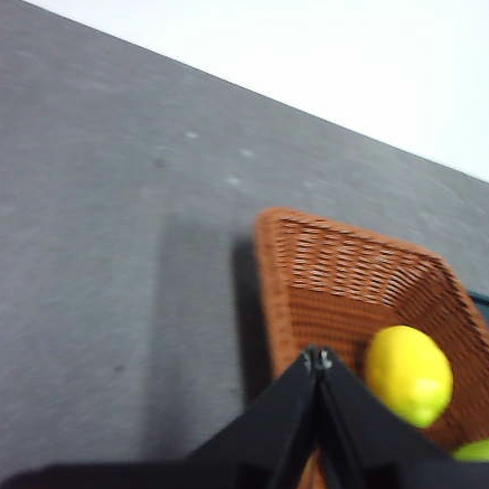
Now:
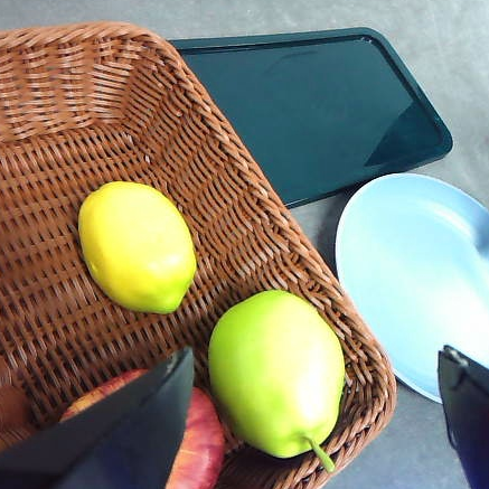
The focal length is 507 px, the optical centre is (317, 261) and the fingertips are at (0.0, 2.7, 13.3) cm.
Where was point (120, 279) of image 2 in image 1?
[398, 380]
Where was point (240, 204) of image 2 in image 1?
[484, 381]
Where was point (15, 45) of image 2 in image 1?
[364, 237]
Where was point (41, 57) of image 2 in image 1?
[372, 250]
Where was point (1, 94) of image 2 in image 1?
[341, 262]
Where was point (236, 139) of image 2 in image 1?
out of view
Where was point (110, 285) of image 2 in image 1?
[388, 384]
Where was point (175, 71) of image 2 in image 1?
[453, 283]
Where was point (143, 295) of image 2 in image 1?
[410, 401]
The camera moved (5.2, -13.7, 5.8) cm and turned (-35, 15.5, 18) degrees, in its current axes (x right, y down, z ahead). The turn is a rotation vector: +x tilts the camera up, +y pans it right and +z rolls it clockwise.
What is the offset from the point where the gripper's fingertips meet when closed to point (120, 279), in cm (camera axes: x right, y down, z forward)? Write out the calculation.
Same point in image 1: (398, 380)
Lens distortion: small
Corrected for the turn = (398, 380) rotated by (35, -15.5, -18) degrees = (241, 52)
Parallax in y = 52 − 279 = -227 px
Pixels from centre = 52 − 261 = -209 px
Depth = (focal length × move down − pixels from centre × move ahead) / parallax = (507 × (-13.7) − (-209) × 5.8) / (-227) = (-6945.9 − (-1212.2)) / (-227) = -5733.7 / (-227) = 25.3 cm
Right of the camera = (x − centre x) × depth / focal length = (120 − 317) × 25.3 / 507 = -9.8 cm
Down from the camera = (y − centre y) × depth / focal length = (279 − 261) × 25.3 / 507 = 0.9 cm
From the fingertips = (right, down, depth) − fingertips = (-9.8, 0.9, 25.3) − (0.0, 2.7, 13.3) = (-9.8, -1.8, 12.0) cm
If I closed now, would that point be between the fingertips? no
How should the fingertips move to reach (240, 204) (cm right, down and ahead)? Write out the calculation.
Same point in image 1: (484, 381)
Lens distortion: small
Corrected for the turn = (484, 381) rotated by (35, -15.5, -18) degrees = (324, 26)
Parallax in y = 26 − 204 = -178 px
Pixels from centre = 26 − 261 = -235 px
Depth = (focal length × move down − pixels from centre × move ahead) / parallax = (507 × (-13.7) − (-235) × 5.8) / (-178) = (-6945.9 − (-1363)) / (-178) = -5582.9 / (-178) = 31.4 cm
Right of the camera = (x − centre x) × depth / focal length = (240 − 317) × 31.4 / 507 = -4.8 cm
Down from the camera = (y − centre y) × depth / focal length = (204 − 261) × 31.4 / 507 = -3.5 cm
From the fingertips = (right, down, depth) − fingertips = (-4.8, -3.5, 31.4) − (0.0, 2.7, 13.3) = (-4.8, -6.2, 18.1) cm
If I closed now, would that point be between the fingertips? no
